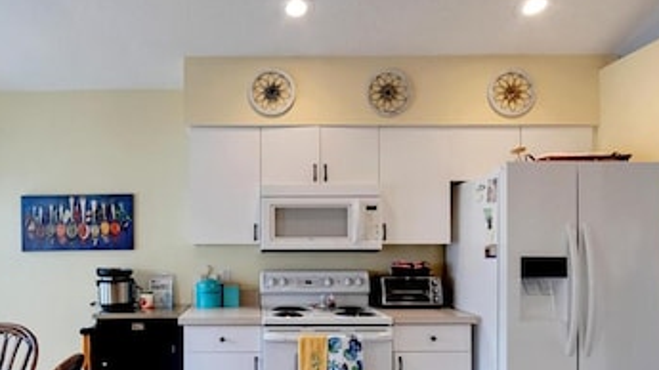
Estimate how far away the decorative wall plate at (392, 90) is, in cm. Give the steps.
Edges: (389, 69), (389, 117)
True size ≈ 32.9 cm
Size in the image = 117 − 69 = 48 px
Focal length ≈ 520 px
Distance = focal length × true size ÷ size in the image = 520 × 32.9 ÷ 48 = 356.4 cm
